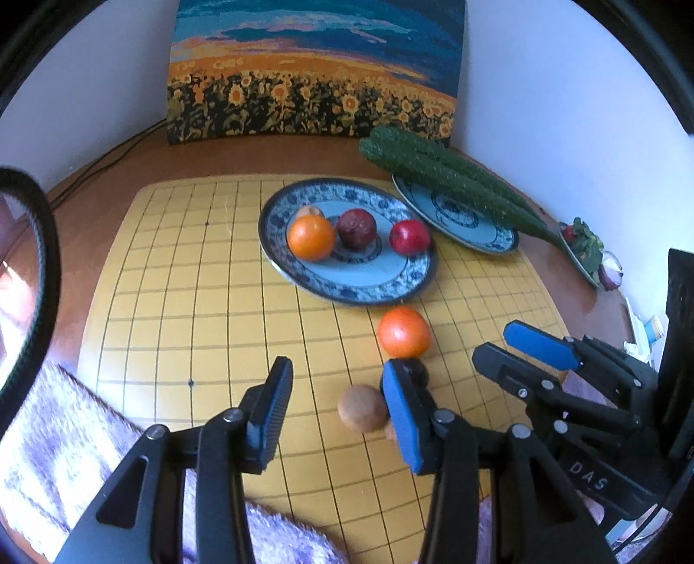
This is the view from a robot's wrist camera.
The distance from the camera to the yellow grid mat @ [194, 304] is 16 cm.
The photo places the dark red fruit @ [356, 228] at a depth of 18 cm.
The range from the camera to the blue-patterned plate @ [369, 281] is 19 cm.
Seen from the camera, the red apple @ [409, 235] lies at a depth of 19 cm.
